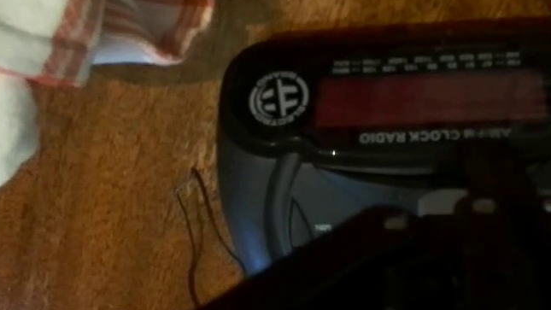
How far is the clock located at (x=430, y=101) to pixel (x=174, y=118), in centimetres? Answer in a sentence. The distance of the clock located at (x=430, y=101) from pixel (x=174, y=118) is about 10.0 cm.
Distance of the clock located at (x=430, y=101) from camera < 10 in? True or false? True.
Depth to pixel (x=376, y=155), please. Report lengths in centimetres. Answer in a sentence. Along the camera's viewing axis, pixel (x=376, y=155) is 17.8 cm out.
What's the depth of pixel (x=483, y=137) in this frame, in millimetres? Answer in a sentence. The estimated depth of pixel (x=483, y=137) from the camera is 157 mm.
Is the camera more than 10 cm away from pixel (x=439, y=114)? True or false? True.
